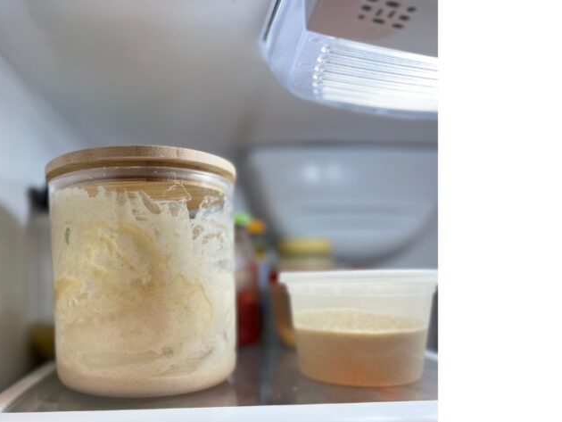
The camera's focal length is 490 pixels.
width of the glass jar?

0.099 metres

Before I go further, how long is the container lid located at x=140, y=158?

0.101 metres

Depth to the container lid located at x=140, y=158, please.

0.269 metres

